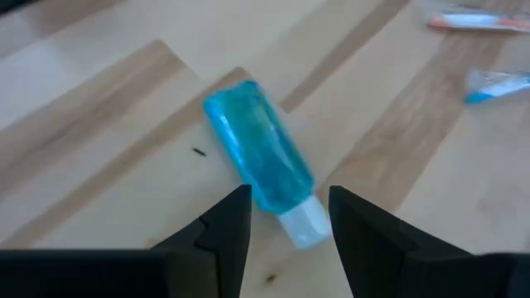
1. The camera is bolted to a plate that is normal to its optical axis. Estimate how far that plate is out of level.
~22°.
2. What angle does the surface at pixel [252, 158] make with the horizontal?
~17°.
